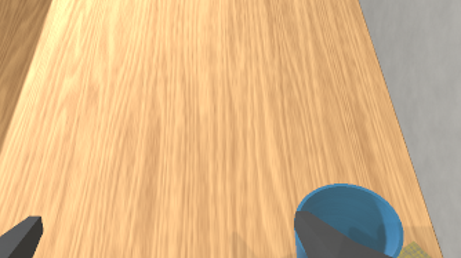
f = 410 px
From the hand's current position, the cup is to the right.
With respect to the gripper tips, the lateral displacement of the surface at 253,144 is 109 mm to the right.
